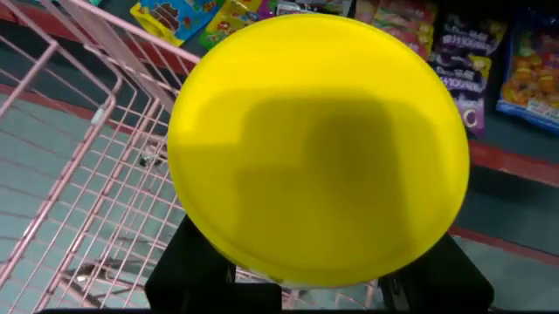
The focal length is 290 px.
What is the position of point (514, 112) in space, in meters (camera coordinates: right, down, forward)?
(0.383, -0.081, 0.469)

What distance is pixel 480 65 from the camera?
505 millimetres

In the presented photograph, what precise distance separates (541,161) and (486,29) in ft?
0.86

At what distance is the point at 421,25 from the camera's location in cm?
51.8

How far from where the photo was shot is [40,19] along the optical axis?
47.2 centimetres

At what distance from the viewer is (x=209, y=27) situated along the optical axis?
490 mm

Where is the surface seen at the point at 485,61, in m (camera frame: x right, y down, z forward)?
(0.361, -0.179, 0.506)

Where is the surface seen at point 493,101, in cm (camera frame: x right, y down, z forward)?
(36.6, -10.4, 49.3)

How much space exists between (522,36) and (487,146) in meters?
0.22

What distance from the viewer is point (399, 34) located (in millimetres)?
484

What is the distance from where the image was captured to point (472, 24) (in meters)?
0.54

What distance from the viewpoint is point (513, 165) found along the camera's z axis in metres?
0.49

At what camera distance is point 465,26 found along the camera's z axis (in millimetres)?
538

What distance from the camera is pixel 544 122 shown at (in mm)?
463
